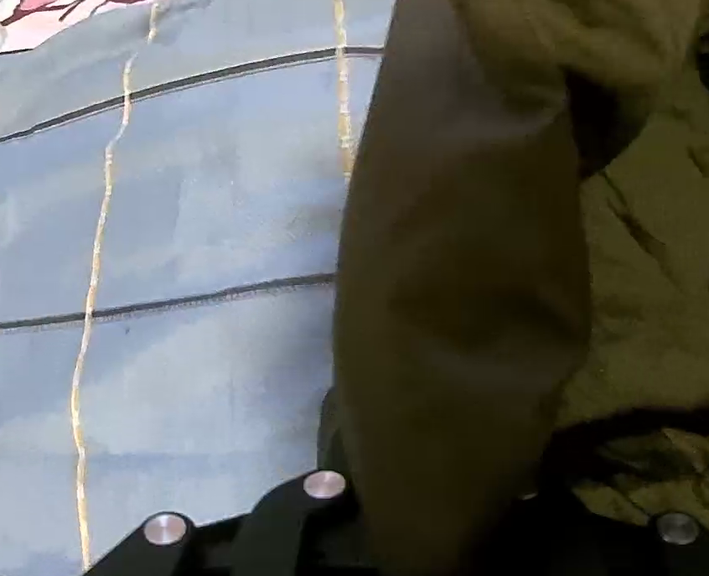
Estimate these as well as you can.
Report the depth value at point (683,319). (in inches) About 6.0 inches
Estimate the camera's range to point (7,370). (in inches) About 10.4 inches
What depth does the camera see point (292,407) at? (in inches) About 9.4 inches
How far away from the viewer does point (245,59) sit? (in inches) About 12.6 inches
Between point (112,226) and point (683,436), which is further from where the shot was taken? Point (112,226)
If I'm looking through this camera, how far away is point (114,350)? (in inches) About 10.2 inches
What distance separates point (7,370) from point (292,407)? (in inches) About 7.4 inches
I want to know how far point (112,226) is from point (683,436). (in inches) About 12.1 inches
